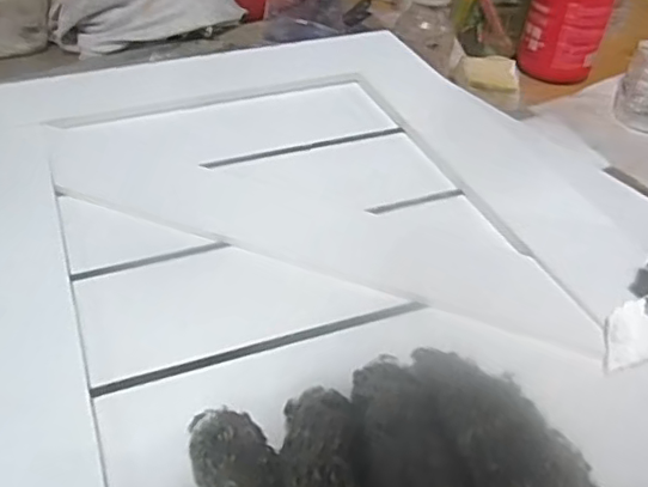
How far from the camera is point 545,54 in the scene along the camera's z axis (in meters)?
0.765

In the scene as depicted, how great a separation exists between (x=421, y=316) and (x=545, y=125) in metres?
0.512

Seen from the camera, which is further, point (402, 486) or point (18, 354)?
point (18, 354)

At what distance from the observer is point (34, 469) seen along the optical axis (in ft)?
0.572

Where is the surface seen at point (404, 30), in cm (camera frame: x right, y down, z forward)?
(6.7, -17.7, 55.8)

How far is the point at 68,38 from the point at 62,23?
1.02 inches

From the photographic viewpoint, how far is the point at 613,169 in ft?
2.136

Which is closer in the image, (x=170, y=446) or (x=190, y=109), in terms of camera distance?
(x=170, y=446)

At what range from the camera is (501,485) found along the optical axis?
0.457 ft

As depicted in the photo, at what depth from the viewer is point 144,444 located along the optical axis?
18.2 centimetres

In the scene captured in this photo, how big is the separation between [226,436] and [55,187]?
5.74 inches

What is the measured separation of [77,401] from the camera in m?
0.191

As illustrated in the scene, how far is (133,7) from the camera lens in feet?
2.303

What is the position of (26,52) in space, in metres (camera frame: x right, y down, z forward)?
(-0.343, -0.220, 0.745)

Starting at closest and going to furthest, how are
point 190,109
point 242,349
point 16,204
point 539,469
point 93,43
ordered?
point 539,469, point 242,349, point 16,204, point 190,109, point 93,43

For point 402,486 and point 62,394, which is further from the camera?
point 62,394

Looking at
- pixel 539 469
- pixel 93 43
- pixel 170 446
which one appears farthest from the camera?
pixel 93 43

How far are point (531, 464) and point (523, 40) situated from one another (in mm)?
735

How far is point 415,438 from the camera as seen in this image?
0.152 m

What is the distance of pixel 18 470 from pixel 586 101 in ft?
2.383

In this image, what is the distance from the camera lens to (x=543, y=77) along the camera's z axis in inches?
31.09

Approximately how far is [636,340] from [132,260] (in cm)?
16.5

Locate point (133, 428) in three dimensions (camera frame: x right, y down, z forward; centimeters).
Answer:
(-5.2, 5.0, 18.6)
